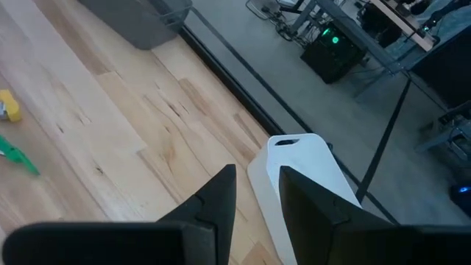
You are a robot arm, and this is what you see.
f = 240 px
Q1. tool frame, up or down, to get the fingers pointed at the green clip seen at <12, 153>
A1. down

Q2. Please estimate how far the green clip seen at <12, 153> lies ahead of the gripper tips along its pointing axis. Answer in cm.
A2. 14.5 cm

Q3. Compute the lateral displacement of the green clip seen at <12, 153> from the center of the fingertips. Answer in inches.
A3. 10.3 in left

